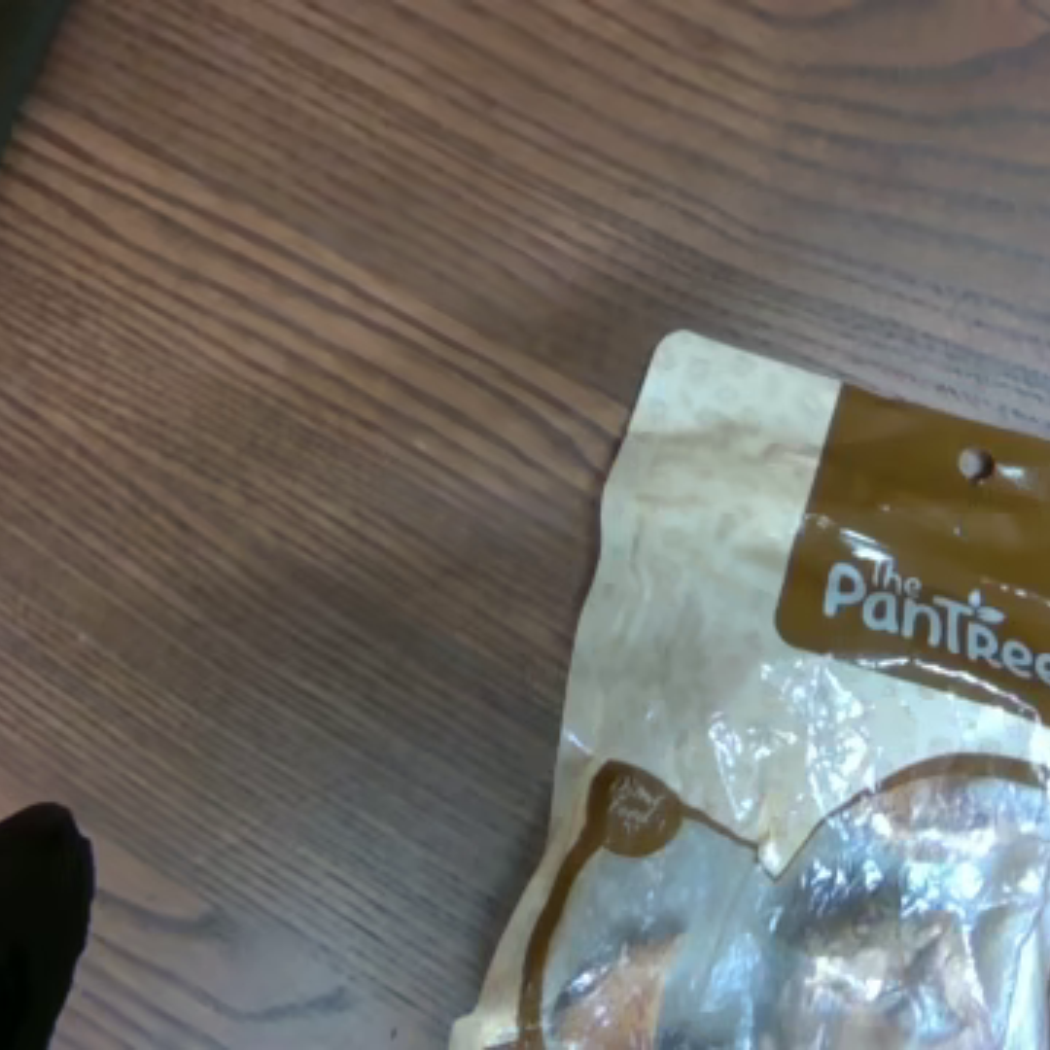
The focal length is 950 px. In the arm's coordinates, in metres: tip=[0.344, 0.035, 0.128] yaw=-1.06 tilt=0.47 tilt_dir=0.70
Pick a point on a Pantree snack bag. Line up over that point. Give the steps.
Pantree snack bag: at (943, 637)
Spot straight below the gripper: (620, 675)
Error right in the picture: about 0.069 m
Error up in the picture: about 0.012 m
Picture right, in the arm's axes = (cos(yaw), sin(yaw)) = (cos(-1.06), sin(-1.06)) = (0.489, -0.872)
Picture up, in the arm's axes = (-sin(yaw), cos(yaw)) = (0.872, 0.489)
Move = error right * picture right + error up * picture up = 0.069 * (0.489, -0.872) + 0.012 * (0.872, 0.489) = (0.044, -0.054) m
Target = tip + move = (0.344, 0.035) + (0.044, -0.054) = (0.388, -0.019) m
Length of the move = sqrt(0.044^2 + (-0.054)^2) = 0.070 m
Lined up already (within 0.02 m)? 0.070 >= 0.02, so no
